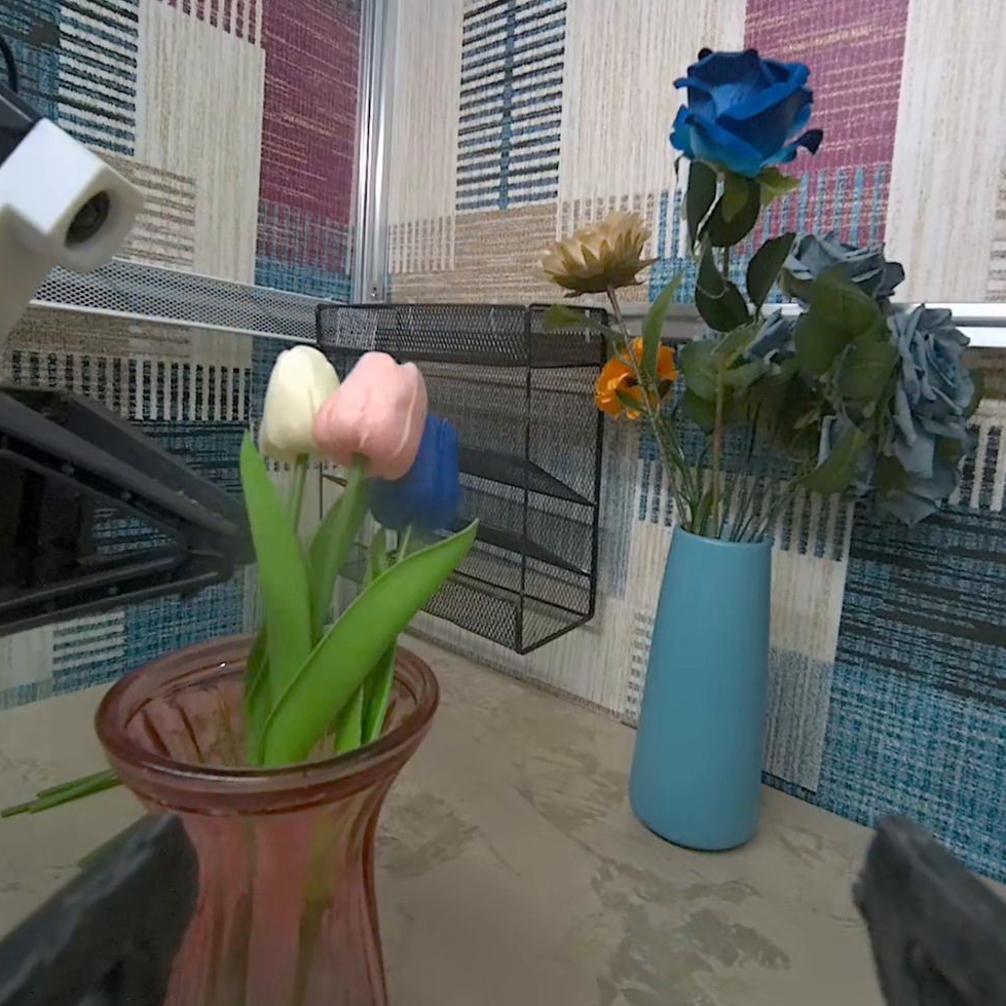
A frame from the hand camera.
If the blue vase were nudged slightly to the right in the image, would the gap between it and the white tulip at (301, 388) in the photo shrink? no
If a robot correctly reported which side of the white tulip at (301, 388) the blue vase is on, what did it report, right or left? right
If pixels are streamed from the bottom row upward, does the blue vase arrive before the white tulip at (301, 388)? yes
Viewing this photo on a small screen that starts at the top and scrolls down, which of the blue vase or the white tulip at (301, 388) comes into view first? the white tulip
Would a student be correct in claiming the camera is closer to the blue vase than to the blue tulip at (417, 505)? no
